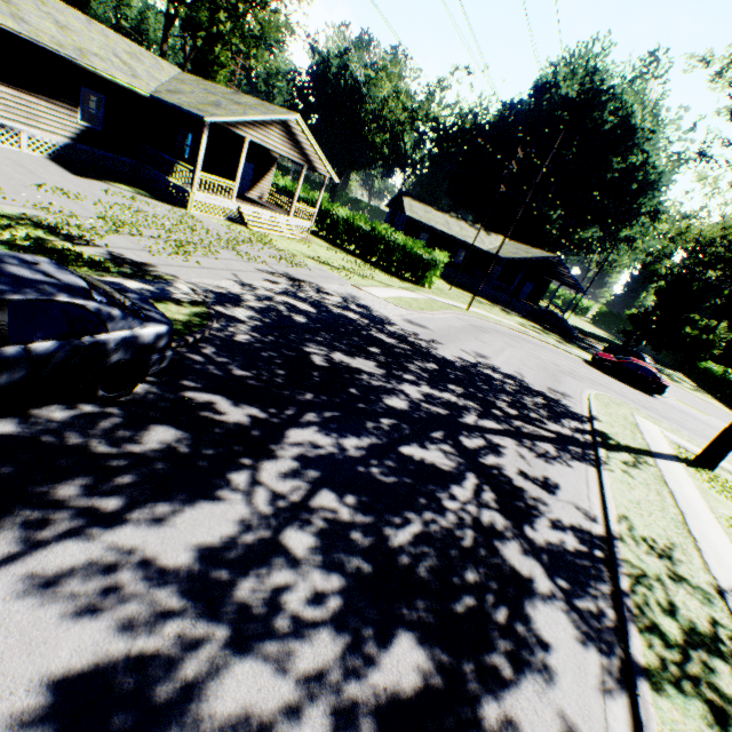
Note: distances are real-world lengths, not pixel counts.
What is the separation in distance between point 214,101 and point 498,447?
2248 centimetres

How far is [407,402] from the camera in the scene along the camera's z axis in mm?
9359

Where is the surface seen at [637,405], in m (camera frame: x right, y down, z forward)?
(15.33, 2.23, 20.66)

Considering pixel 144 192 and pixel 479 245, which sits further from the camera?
pixel 479 245

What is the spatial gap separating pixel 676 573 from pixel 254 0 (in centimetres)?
6164

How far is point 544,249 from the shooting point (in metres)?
58.1

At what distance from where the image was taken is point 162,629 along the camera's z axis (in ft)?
10.8

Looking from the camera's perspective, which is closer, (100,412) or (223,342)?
(100,412)

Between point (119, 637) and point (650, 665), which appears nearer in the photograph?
point (119, 637)

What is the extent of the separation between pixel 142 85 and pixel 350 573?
24.4 metres

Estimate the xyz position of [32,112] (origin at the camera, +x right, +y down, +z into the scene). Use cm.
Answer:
(-1485, -1128, 1630)

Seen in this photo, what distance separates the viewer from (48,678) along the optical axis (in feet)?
9.04

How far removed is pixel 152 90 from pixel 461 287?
3047cm

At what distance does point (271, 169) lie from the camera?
28.1 meters

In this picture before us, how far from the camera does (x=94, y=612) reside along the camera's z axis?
3.21 metres

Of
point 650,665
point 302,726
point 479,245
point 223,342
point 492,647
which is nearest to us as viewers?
point 302,726

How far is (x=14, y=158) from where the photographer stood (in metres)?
15.2

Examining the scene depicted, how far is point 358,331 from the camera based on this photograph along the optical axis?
1282cm

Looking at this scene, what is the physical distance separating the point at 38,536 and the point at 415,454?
5.67m

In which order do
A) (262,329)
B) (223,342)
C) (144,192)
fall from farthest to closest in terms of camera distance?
1. (144,192)
2. (262,329)
3. (223,342)

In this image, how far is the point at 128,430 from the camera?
5.11 m

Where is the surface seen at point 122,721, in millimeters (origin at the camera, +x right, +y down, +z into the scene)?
(-1800, 2630, 2711)

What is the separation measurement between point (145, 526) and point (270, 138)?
22590mm
